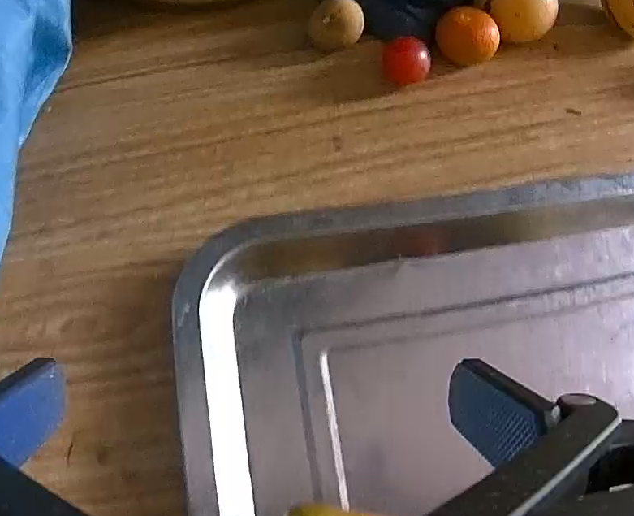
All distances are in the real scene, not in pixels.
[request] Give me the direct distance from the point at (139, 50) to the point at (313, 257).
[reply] 154 millimetres
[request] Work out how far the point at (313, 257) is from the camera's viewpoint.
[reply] 241 millimetres
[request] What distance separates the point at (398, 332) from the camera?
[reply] 236 millimetres
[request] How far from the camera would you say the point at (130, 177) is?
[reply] 262 millimetres
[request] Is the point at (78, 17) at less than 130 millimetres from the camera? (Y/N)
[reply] N
